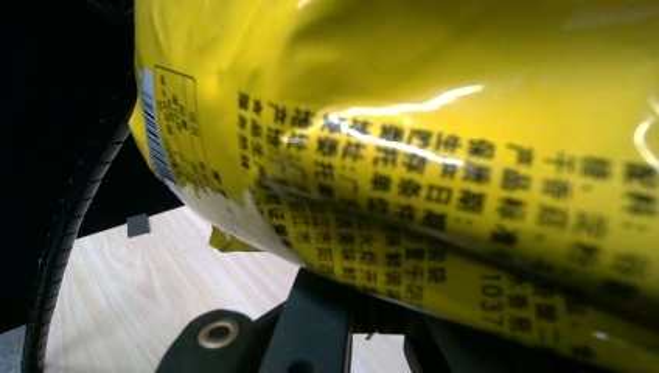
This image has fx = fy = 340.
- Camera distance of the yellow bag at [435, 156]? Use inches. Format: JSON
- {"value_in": 1.8}
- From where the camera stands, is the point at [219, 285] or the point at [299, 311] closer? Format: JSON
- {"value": "point at [299, 311]"}
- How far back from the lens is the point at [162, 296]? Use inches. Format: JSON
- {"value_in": 10.6}
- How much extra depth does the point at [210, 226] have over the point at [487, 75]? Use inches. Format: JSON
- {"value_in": 12.6}
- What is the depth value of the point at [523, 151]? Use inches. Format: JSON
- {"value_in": 1.7}
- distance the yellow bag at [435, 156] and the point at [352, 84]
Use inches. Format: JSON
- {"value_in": 0.6}
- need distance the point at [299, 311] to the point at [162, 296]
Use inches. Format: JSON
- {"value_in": 9.8}
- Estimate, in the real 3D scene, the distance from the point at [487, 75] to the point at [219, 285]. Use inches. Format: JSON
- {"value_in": 10.8}
